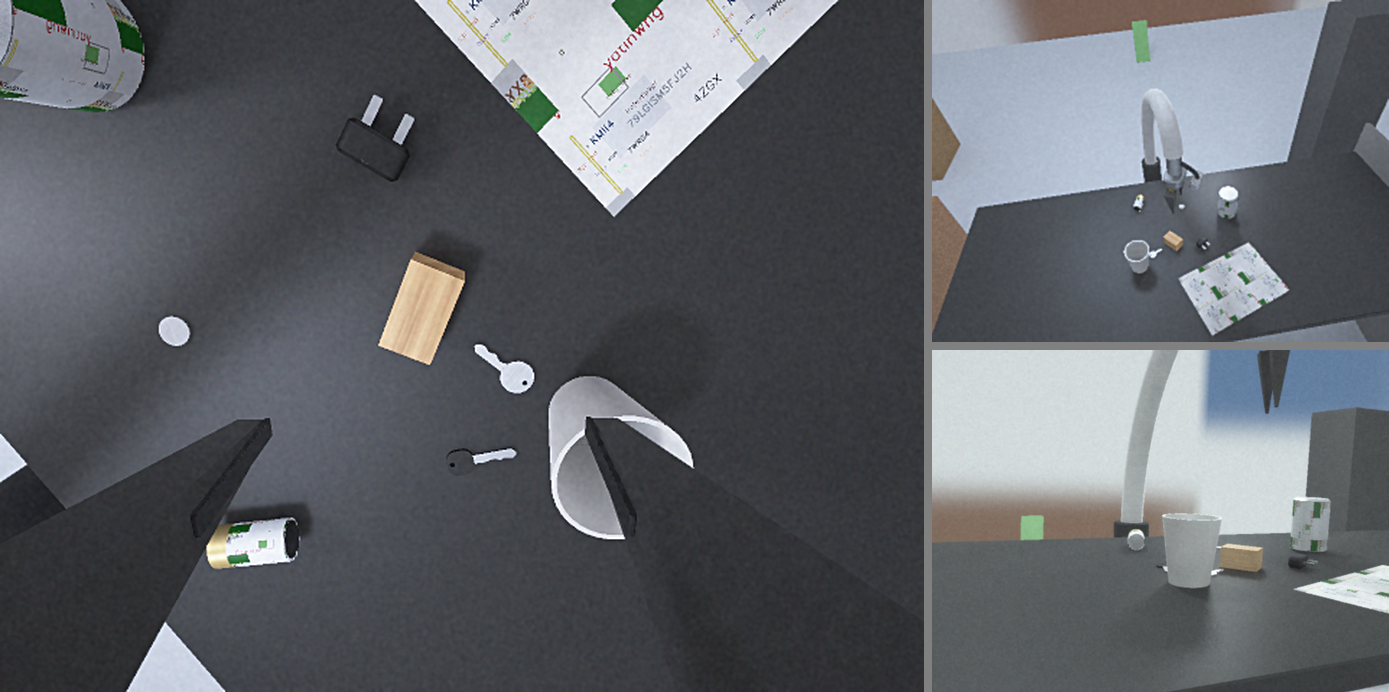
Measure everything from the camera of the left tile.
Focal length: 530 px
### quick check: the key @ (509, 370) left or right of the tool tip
Pretty sure it's right.

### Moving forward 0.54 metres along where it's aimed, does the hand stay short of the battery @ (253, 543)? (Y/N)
N

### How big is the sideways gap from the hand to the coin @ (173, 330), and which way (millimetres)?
About 204 millimetres left, I think.

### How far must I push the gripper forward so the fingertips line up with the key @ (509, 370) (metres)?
It's 0.252 metres.

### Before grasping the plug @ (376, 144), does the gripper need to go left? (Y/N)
Y

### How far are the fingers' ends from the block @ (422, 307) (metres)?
Around 0.225 metres to the block @ (422, 307).

